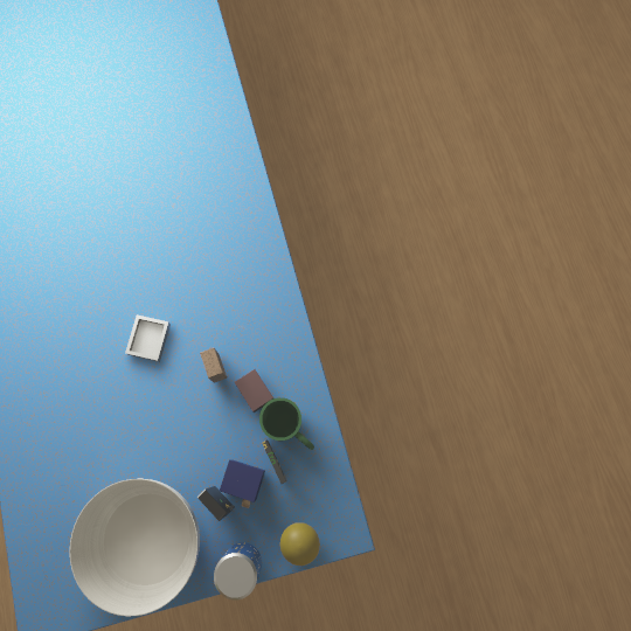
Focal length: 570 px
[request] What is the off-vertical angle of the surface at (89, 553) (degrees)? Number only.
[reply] 24
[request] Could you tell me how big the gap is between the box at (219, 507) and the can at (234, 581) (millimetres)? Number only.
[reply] 50
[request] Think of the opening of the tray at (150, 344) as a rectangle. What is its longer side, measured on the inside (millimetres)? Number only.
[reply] 62
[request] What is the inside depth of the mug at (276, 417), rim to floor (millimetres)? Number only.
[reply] 59
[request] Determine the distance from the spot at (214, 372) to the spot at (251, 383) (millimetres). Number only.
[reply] 76
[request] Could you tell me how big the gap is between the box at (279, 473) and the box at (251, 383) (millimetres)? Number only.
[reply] 56
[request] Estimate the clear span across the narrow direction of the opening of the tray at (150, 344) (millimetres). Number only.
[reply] 50
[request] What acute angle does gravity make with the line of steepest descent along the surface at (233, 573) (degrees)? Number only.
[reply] 90
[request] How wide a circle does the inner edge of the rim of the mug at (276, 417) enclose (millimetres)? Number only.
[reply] 63
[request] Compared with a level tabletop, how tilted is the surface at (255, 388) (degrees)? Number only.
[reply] 0
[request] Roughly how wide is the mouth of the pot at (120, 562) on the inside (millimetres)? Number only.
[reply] 202
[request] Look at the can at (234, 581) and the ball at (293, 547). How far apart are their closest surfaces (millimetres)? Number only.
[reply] 38
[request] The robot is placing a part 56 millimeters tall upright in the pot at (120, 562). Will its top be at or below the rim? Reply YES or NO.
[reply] YES
